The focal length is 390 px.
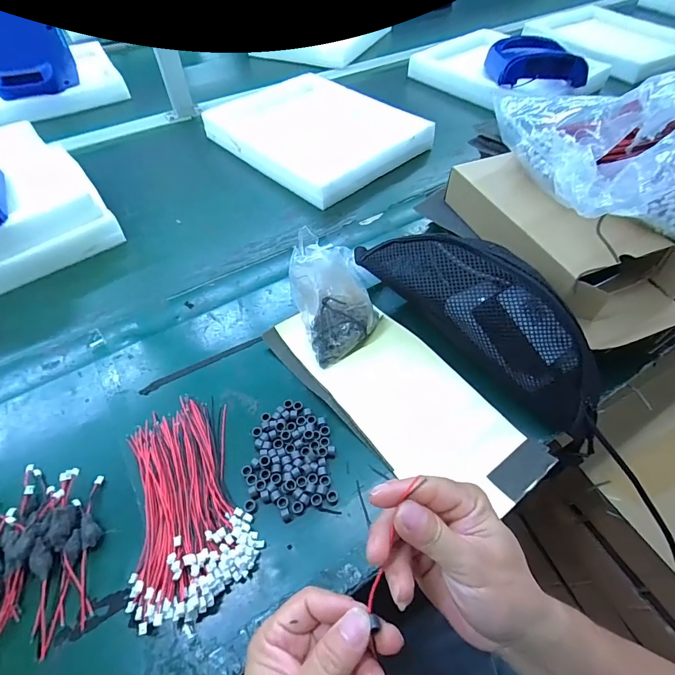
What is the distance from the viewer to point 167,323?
481 mm

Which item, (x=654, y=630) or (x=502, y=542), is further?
(x=654, y=630)

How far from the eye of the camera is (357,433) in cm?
38.2

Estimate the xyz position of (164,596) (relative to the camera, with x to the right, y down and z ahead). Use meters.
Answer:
(-0.130, 0.195, 0.292)

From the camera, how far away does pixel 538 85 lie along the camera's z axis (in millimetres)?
774

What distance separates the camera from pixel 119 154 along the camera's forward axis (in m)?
0.714

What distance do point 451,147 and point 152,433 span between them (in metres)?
0.680

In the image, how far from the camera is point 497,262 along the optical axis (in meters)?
0.380

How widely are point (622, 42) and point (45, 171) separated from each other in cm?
123.1

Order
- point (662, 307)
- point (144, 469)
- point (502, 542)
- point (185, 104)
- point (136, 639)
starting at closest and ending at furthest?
point (502, 542) → point (136, 639) → point (144, 469) → point (662, 307) → point (185, 104)

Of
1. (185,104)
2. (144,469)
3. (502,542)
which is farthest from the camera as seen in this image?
(185,104)

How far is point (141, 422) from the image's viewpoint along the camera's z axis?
400mm

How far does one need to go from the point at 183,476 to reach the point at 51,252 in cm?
39.3

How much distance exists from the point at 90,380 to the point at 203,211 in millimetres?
334

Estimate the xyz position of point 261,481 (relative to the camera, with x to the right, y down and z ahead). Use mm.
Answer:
(-70, 132, 354)

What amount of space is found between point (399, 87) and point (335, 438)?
2.812ft

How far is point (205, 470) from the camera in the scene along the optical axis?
35.9 centimetres

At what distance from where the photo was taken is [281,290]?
50.9 centimetres

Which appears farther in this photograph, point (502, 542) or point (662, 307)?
point (662, 307)

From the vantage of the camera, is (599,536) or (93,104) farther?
(93,104)

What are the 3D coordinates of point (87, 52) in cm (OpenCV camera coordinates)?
(-58.2, -66.2, 90.1)

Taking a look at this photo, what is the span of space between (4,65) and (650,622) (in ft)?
4.616

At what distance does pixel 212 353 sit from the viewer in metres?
0.455
